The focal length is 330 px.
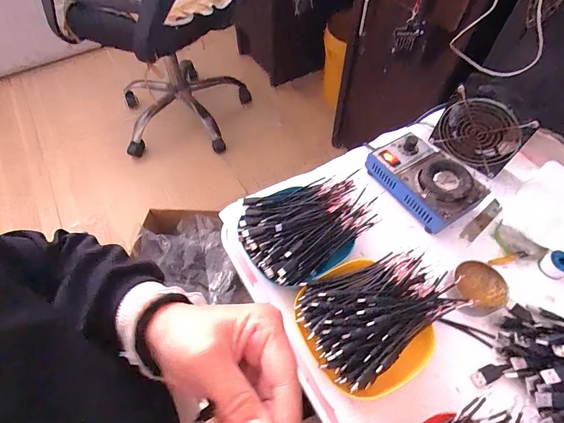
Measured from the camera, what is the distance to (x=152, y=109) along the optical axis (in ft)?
4.028

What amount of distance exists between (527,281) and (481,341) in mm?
116

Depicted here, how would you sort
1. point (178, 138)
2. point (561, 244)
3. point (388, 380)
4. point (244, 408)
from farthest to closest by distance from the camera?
1. point (178, 138)
2. point (561, 244)
3. point (388, 380)
4. point (244, 408)

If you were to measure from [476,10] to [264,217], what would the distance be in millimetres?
535

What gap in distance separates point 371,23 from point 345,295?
0.800 m

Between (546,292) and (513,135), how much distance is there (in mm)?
218

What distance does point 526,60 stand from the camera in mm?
567

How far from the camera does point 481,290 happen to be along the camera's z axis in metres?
0.411

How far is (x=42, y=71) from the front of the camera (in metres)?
1.378

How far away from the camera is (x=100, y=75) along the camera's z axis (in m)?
1.339

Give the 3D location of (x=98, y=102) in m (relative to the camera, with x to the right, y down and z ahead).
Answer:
(-0.823, -0.487, 1.439)

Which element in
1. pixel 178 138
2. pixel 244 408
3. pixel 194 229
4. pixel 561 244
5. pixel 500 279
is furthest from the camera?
pixel 178 138

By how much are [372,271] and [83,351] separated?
30.1cm

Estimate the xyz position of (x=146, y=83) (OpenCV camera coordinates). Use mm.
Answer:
(-527, -499, 1249)

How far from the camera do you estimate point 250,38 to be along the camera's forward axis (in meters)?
1.285

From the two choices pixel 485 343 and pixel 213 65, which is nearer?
pixel 485 343

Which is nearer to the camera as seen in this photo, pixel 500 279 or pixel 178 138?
pixel 500 279

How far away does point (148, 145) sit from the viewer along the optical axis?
52.94 inches

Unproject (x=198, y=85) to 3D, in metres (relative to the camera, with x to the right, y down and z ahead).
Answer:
(-0.323, -0.490, 1.252)

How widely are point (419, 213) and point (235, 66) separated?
1258 mm

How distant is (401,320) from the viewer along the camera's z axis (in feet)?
1.192

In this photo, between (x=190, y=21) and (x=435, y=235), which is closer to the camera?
(x=435, y=235)

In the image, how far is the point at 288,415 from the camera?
0.594ft
